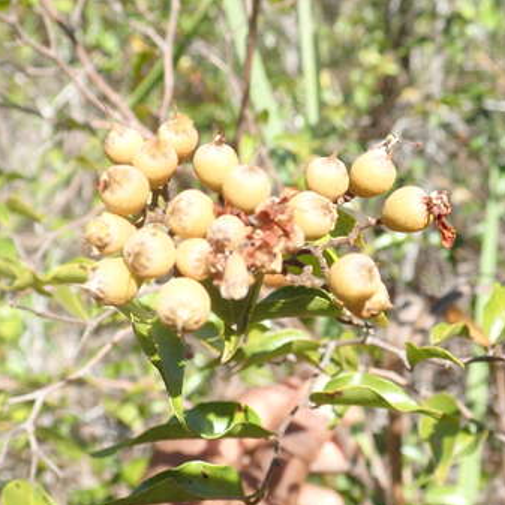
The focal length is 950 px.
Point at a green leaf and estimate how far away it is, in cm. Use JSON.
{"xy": [201, 426], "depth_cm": 19.7}
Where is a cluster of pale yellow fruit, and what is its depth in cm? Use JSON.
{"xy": [231, 222], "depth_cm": 17.3}
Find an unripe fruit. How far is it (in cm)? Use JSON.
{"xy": [215, 162], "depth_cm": 18.6}
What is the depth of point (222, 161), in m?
0.19
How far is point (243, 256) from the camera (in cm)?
16.9
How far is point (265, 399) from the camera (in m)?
0.27
